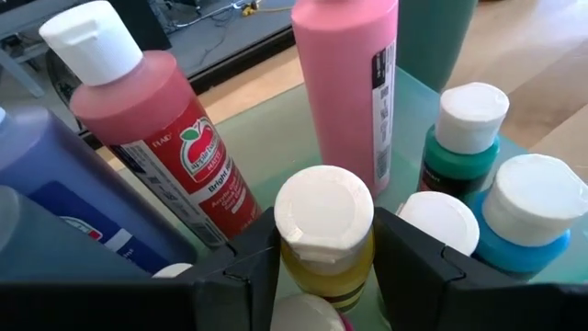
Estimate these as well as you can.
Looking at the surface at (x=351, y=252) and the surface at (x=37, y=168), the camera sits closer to the surface at (x=351, y=252).
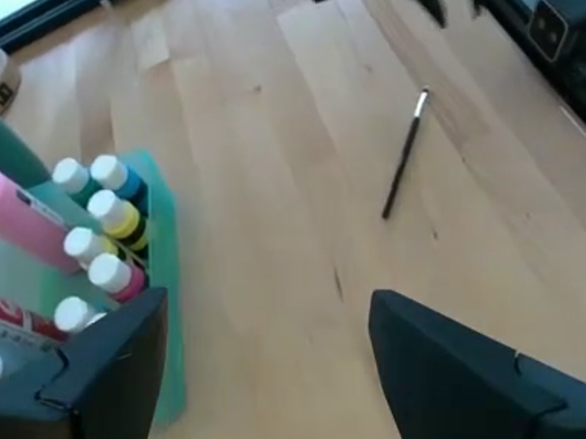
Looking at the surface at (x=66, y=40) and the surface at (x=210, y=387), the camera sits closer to the surface at (x=210, y=387).
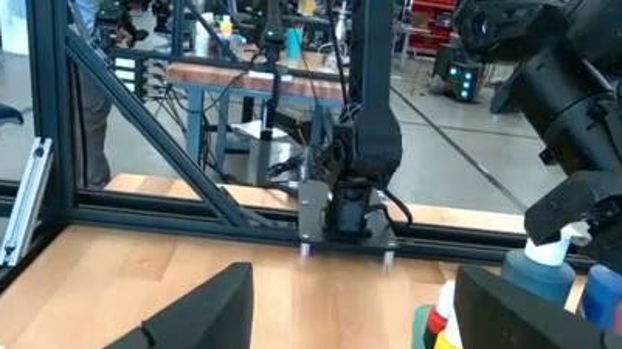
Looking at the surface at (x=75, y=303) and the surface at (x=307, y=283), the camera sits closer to the surface at (x=75, y=303).
